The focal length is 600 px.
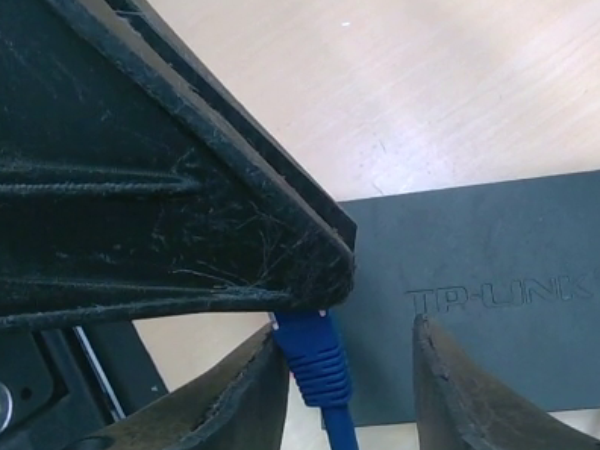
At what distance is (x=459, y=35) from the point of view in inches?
12.06

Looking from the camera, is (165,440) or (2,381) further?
(2,381)

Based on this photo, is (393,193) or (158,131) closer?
(158,131)

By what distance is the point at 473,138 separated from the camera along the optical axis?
0.289 meters

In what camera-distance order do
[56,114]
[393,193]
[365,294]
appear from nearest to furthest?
[56,114] → [365,294] → [393,193]

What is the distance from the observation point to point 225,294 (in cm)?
11.5

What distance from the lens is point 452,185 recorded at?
285 millimetres

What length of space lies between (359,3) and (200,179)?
0.252 metres

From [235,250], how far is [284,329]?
0.025 metres

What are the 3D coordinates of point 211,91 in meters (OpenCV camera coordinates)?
(-0.017, -0.025, 0.119)

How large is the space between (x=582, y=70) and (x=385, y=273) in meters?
0.143

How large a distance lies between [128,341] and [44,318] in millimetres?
215

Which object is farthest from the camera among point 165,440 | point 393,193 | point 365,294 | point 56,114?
point 393,193

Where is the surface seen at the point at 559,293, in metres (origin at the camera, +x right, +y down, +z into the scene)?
(0.106, 0.028, 0.234)

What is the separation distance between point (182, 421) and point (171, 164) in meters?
0.043

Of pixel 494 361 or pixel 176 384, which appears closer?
pixel 494 361

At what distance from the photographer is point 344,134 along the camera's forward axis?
30.9 cm

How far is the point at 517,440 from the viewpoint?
72 millimetres

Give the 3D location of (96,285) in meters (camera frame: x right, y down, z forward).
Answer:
(-0.036, 0.011, 0.112)

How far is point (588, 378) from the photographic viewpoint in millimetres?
222

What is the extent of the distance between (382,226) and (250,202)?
0.523ft

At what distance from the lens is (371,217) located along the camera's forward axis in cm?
26.5

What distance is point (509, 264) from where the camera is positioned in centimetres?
24.3
